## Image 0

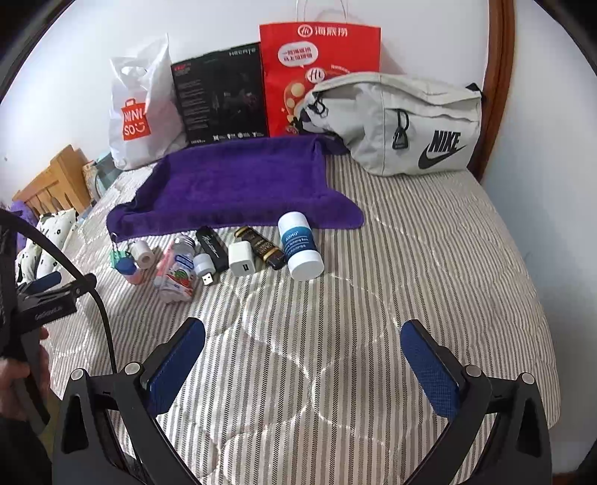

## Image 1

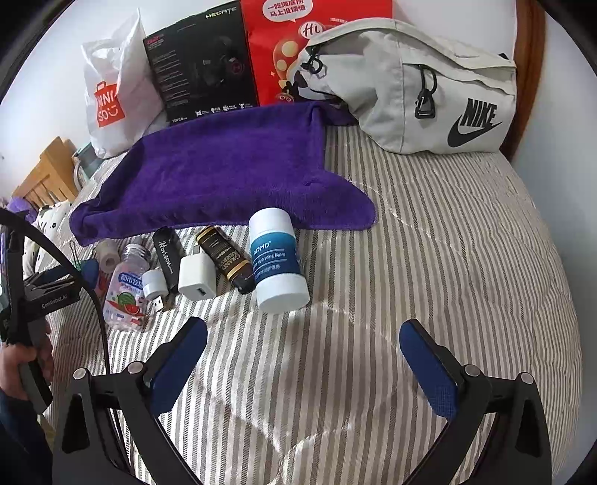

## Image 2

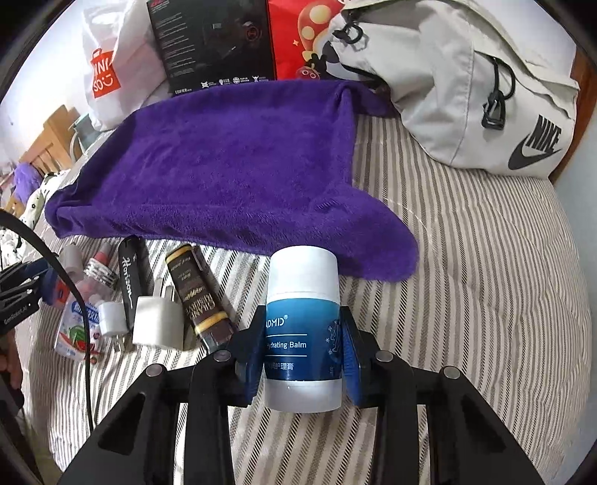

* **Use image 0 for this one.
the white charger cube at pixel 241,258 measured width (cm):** 2.7
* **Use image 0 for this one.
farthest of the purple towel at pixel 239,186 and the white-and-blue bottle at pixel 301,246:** purple towel
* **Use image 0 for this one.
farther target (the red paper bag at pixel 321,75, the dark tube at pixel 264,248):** red paper bag
